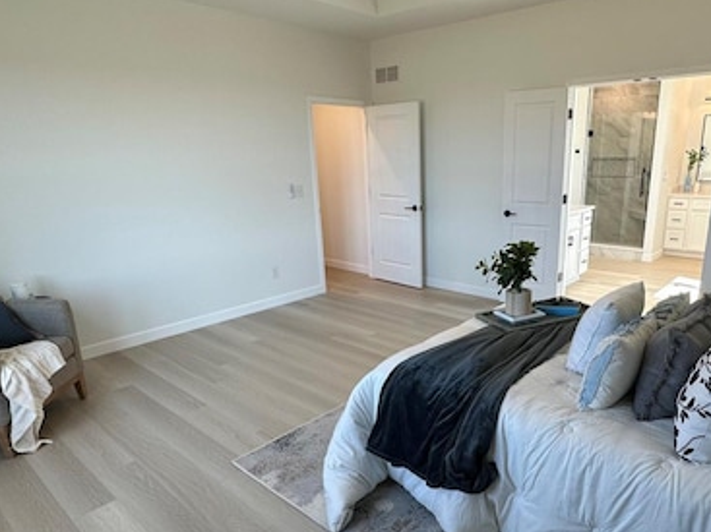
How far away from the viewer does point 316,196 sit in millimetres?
5457

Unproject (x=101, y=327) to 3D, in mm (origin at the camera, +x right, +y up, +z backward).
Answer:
(-1952, -518, -4207)

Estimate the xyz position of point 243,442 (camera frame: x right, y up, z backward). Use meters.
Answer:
(-0.59, -0.97, -2.74)

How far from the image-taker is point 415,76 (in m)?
5.31

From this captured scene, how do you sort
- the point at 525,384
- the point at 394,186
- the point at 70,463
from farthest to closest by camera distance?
the point at 394,186 → the point at 70,463 → the point at 525,384

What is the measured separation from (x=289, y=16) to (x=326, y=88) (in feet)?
2.71

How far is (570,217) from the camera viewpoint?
4940mm

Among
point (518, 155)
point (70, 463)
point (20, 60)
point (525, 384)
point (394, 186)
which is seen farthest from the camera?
point (394, 186)

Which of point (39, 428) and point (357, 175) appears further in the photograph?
point (357, 175)

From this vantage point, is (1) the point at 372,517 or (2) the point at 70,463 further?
(2) the point at 70,463

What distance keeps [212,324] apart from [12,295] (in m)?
1.54

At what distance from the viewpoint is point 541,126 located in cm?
438

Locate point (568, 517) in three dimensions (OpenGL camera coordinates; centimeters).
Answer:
(71, -84, -150)

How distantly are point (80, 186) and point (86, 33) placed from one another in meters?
1.07

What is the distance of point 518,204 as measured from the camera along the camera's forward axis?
184 inches

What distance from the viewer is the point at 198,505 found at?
2253 mm

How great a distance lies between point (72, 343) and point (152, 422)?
741mm

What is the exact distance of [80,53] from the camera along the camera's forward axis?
3.93 meters

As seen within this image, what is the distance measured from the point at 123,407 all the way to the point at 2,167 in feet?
5.95

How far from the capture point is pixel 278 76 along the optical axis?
4956 mm

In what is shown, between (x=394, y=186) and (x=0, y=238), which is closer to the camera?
(x=0, y=238)

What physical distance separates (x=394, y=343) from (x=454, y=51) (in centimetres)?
297

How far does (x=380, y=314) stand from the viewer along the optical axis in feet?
15.8
